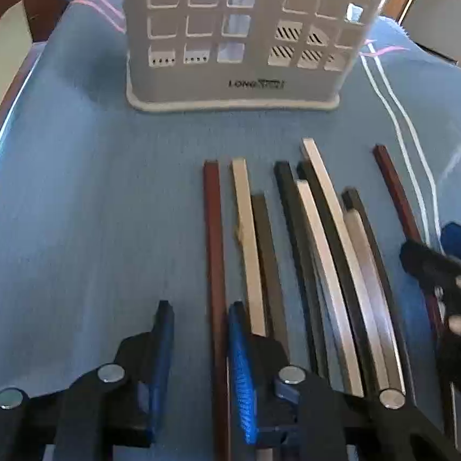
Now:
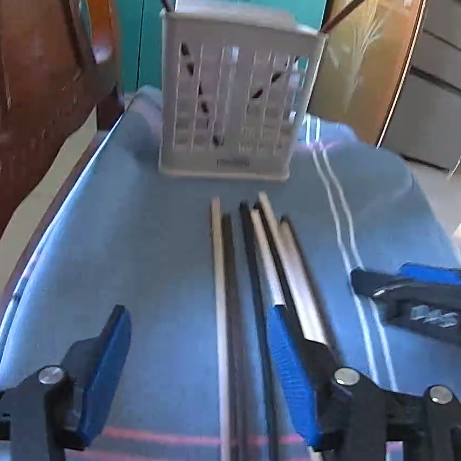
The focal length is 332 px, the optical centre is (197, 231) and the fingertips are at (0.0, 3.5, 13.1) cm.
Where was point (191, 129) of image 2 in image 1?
[181, 34]
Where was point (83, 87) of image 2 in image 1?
out of view
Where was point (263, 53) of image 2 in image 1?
out of view
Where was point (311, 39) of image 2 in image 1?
out of view
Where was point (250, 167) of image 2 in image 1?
[283, 89]
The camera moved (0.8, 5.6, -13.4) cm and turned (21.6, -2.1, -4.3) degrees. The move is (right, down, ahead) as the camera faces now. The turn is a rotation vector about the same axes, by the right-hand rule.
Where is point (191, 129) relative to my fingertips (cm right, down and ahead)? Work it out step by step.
Same point in image 1: (181, 34)
Lens distortion: too large to triangulate
Depth by eye ~ 29.4 cm
Right of the camera ~ -0.6 cm
Down from the camera ~ -9.3 cm
Offset = (right, down, depth) - fingertips = (-0.6, -9.3, 29.4) - (0.0, 3.5, 13.1) = (-0.6, -12.8, 16.3) cm
Between the fingers? no
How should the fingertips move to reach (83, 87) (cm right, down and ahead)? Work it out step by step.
Same point in image 1: out of view, so can't triangulate
Depth by eye ~ 26.3 cm
Right of the camera ~ -10.2 cm
Down from the camera ~ -12.8 cm
Offset = (right, down, depth) - fingertips = (-10.2, -12.8, 26.3) - (0.0, 3.5, 13.1) = (-10.2, -16.3, 13.2) cm
Between the fingers? no
